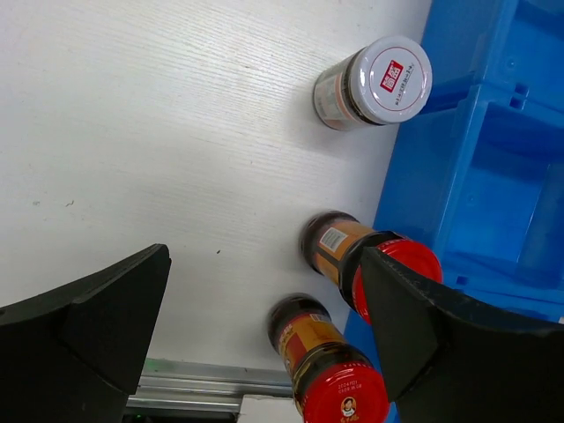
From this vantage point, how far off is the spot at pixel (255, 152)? 329 millimetres
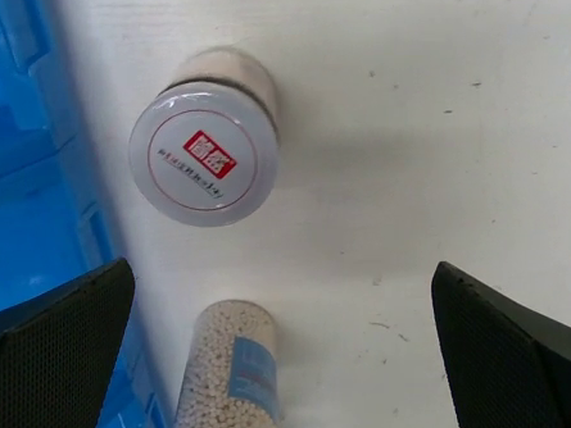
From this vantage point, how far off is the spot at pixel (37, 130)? 240 millimetres
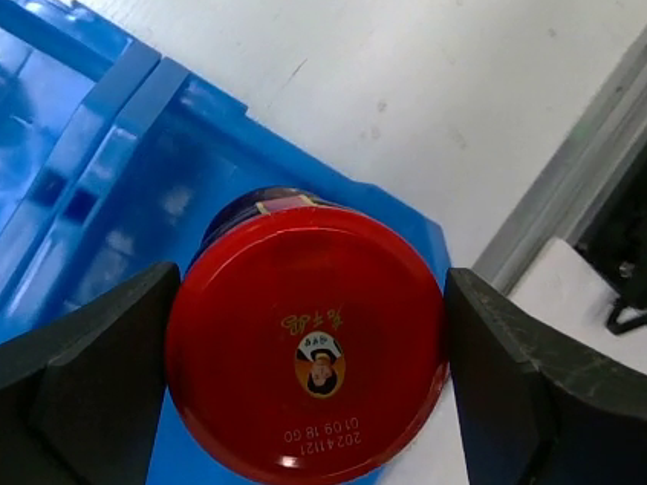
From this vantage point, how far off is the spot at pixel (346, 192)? 282 millimetres
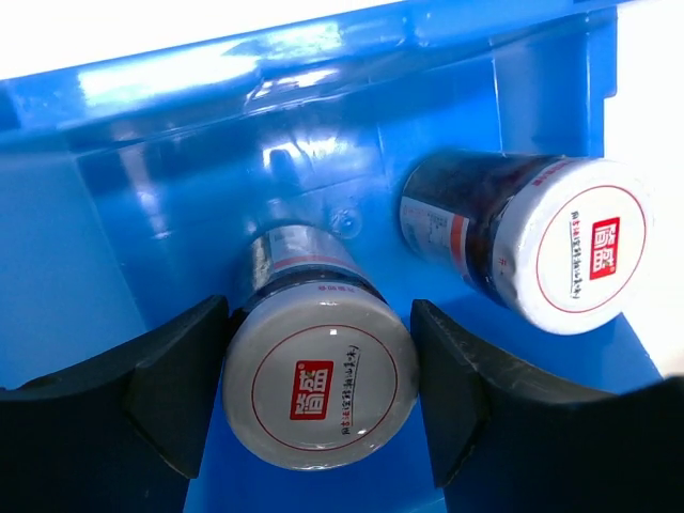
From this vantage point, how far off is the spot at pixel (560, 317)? 145 millimetres
